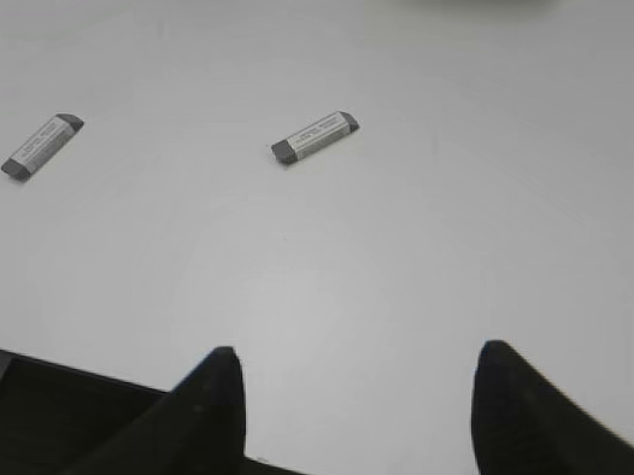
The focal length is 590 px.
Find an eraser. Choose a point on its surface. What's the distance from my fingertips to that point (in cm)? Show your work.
Where the fingertips would meet: at (360, 391), depth ≈ 12.1 cm
Eraser: at (63, 127), depth ≈ 42.5 cm
Forward = object depth - fingertip depth = 42.5 - 12.1 = 30.4 cm
Right of the fingertips ≈ -21.5 cm
Down from the fingertips ≈ -12.5 cm
Straight-line distance = sqrt(forward^2 + right^2 + down^2) = sqrt(30.4^2 + (-21.5)^2 + (-12.5)^2) = 39.3 cm
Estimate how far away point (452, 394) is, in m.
0.333
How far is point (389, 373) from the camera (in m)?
0.340
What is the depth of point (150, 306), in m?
0.367
